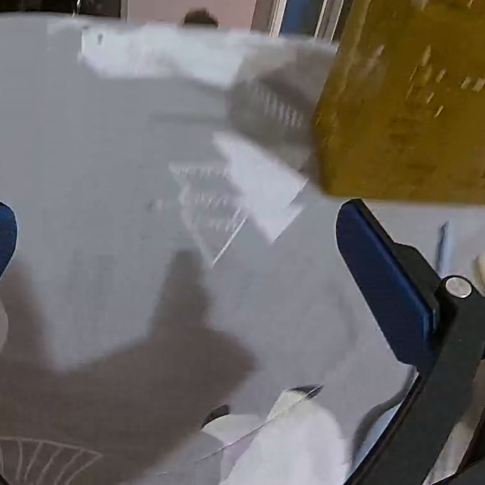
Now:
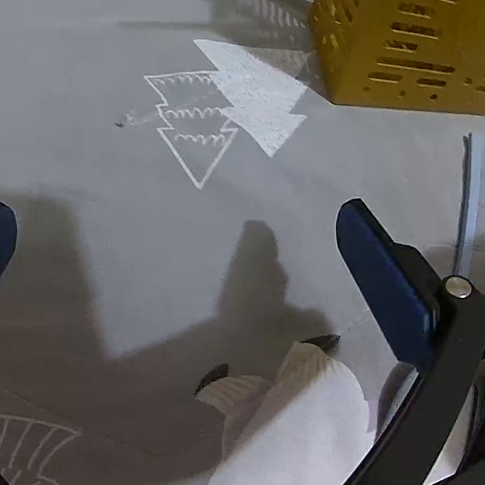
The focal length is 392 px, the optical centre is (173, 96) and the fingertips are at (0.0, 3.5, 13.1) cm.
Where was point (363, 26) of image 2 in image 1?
[359, 131]
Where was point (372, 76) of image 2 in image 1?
[365, 173]
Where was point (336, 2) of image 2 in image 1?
[337, 109]
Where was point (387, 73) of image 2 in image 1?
[378, 170]
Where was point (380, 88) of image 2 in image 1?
[371, 182]
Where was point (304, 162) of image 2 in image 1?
[302, 245]
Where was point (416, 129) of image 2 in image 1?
[399, 218]
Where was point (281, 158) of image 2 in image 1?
[282, 241]
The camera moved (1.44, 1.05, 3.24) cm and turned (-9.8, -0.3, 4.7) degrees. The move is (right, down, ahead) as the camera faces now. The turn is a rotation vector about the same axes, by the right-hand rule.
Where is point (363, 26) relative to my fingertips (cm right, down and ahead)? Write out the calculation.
Same point in image 1: (359, 131)
Lens distortion: too large to triangulate
Depth by eye: about 15.8 cm
Right of the camera: about 8.4 cm
Down from the camera: about -3.1 cm
From the fingertips = (right, down, depth) - fingertips = (8.4, -3.1, 15.8) - (0.0, 3.5, 13.1) = (8.4, -6.6, 2.7) cm
Is that point where the fingertips would close? no
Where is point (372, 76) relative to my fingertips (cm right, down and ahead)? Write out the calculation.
Same point in image 1: (365, 173)
Lens distortion: too large to triangulate
Depth by eye: about 17.8 cm
Right of the camera: about 9.9 cm
Down from the camera: about -1.0 cm
From the fingertips = (right, down, depth) - fingertips = (9.9, -1.0, 17.8) - (0.0, 3.5, 13.1) = (9.9, -4.5, 4.7) cm
Is that point where the fingertips would close? no
